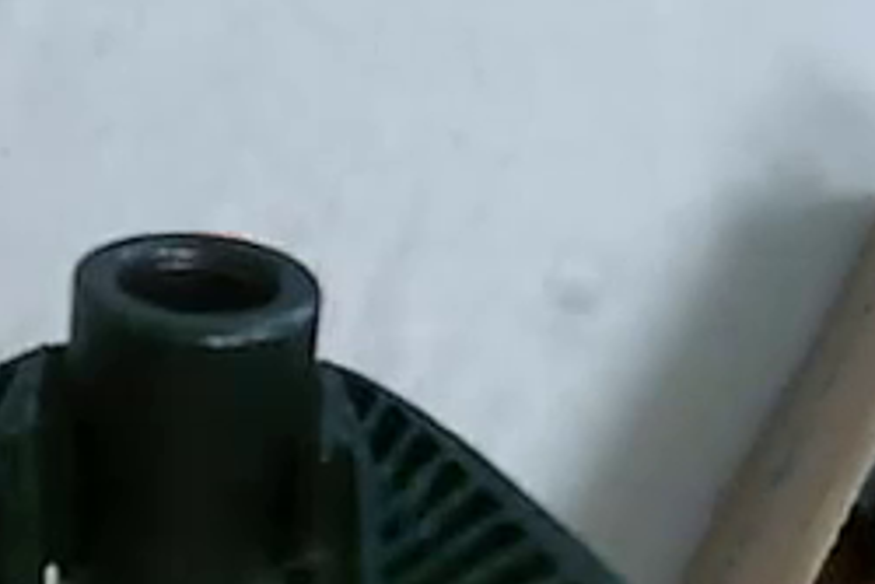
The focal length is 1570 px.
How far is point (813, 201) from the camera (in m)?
0.35
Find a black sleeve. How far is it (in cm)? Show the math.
Pixel: (190, 515)
Opposite edges: (71, 483), (316, 497)
Size in pixels = sqrt((316 - 71)^2 + (497 - 483)^2) = 245 px
Actual size: about 2.0 cm
Distance from the camera = focal length * actual size / size in pixels = 1570 * 2.0 / 245 = 12.8 cm
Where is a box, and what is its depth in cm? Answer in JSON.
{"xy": [838, 396], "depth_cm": 28.7}
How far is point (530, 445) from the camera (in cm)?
30.4
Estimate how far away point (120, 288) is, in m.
0.13
